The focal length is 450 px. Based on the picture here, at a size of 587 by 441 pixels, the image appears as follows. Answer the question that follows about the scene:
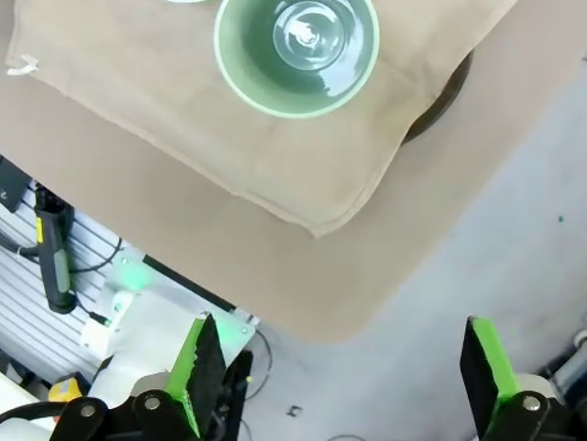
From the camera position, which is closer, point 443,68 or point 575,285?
point 443,68

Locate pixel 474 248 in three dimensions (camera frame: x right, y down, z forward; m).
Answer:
(0.591, 0.094, 1.374)

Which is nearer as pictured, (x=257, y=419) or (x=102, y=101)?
(x=102, y=101)

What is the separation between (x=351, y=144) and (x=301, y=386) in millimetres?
1482

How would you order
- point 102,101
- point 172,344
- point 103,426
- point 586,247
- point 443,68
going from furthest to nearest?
point 586,247 → point 172,344 → point 102,101 → point 443,68 → point 103,426

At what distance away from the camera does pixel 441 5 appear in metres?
0.331

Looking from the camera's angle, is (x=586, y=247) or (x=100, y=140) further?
(x=586, y=247)

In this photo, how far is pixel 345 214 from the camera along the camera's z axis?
1.419 ft

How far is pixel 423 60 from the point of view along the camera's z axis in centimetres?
35.1

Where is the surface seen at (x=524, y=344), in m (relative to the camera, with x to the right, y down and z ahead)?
(0.890, 0.489, 1.522)

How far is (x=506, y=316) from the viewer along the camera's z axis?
1.473 metres

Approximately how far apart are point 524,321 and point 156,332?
1.394m

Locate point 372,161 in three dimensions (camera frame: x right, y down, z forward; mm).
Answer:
(72, -54, 402)

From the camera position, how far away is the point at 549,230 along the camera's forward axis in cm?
131.9

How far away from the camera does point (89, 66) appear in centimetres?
39.1

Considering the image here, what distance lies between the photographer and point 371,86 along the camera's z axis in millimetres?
376

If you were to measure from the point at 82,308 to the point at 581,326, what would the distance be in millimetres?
1702

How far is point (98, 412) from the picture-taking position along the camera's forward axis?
94mm

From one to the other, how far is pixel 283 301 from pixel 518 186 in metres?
1.082

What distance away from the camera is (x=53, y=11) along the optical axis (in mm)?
357

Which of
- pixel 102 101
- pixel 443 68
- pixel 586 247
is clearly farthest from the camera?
pixel 586 247

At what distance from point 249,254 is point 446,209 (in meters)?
0.206

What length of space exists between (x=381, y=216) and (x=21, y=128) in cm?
40.1
